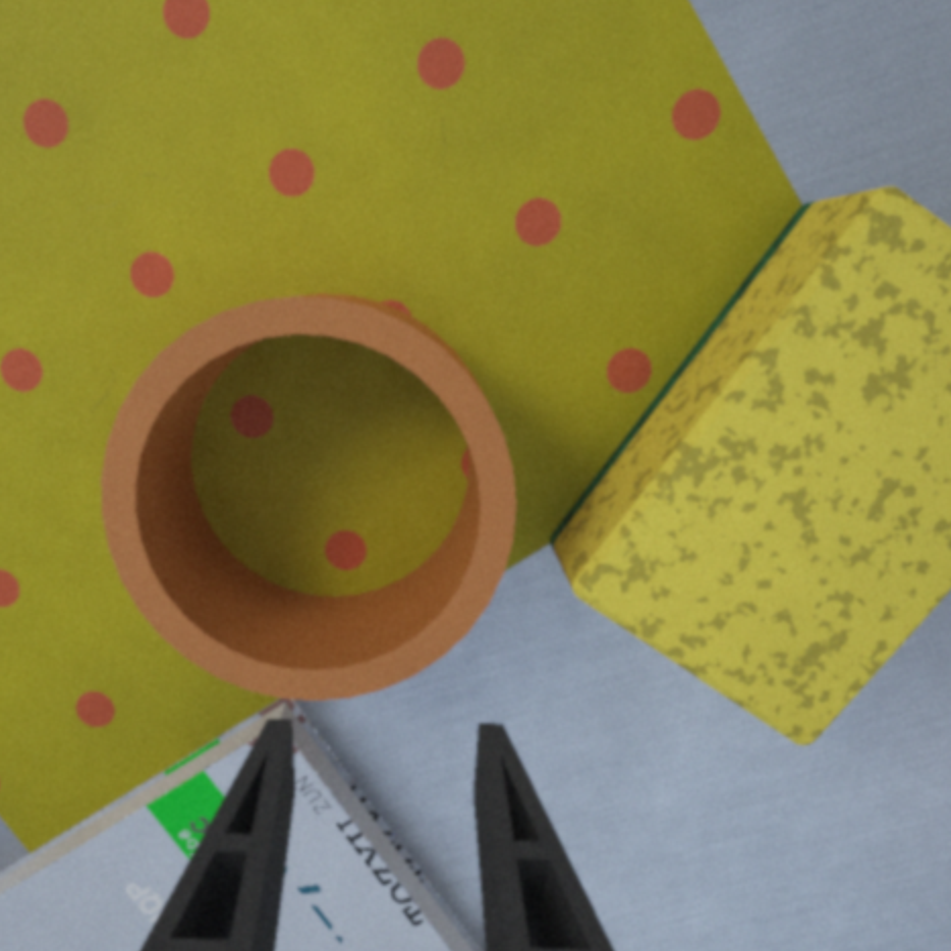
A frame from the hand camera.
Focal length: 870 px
- To center the sponge on the gripper's axis, what sideways and vertical motion is required?
- Right by 9.3 centimetres, then up by 2.3 centimetres
- Is the roll of tape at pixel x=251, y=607 inside 6 centimetres of the manipulator's finger tips?
- No
- Compute the x-y correction (gripper frame, no approach) needed to point the gripper at pixel x=695, y=819.
- Right by 9.0 centimetres, then down by 9.9 centimetres
- Lateral shift needed to align the end effector with pixel x=428, y=620?
- Right by 0.9 centimetres
- remaining end effector advance to the sponge?
- Approx. 6.6 centimetres
- how far ahead of the gripper tips is pixel x=428, y=620 along its axis
- Approx. 5.4 centimetres
